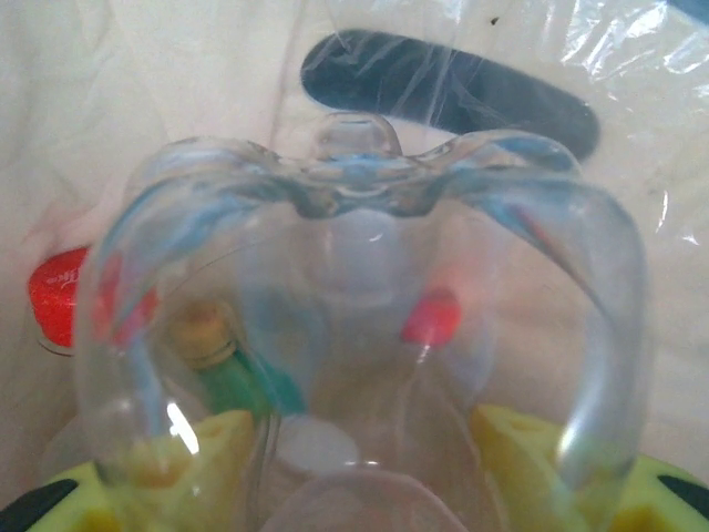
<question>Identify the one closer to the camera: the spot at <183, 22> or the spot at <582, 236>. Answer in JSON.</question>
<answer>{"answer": "spot at <183, 22>"}</answer>
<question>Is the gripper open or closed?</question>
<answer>The gripper is open, with a wide gap between its two fingers.</answer>
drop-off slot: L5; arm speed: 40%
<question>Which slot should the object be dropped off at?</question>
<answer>It should be dropped off at slot L5.</answer>
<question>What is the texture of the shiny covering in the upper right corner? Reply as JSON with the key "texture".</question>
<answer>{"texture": "wrinkled"}</answer>
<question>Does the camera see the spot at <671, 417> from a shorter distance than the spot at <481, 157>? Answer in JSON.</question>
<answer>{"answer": false}</answer>
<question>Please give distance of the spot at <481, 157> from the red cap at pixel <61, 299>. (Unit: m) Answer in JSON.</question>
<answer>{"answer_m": 0.118}</answer>
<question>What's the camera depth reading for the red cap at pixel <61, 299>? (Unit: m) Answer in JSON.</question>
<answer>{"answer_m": 0.114}</answer>
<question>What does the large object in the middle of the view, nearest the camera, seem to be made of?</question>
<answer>It seems to be made of clear plastic.</answer>
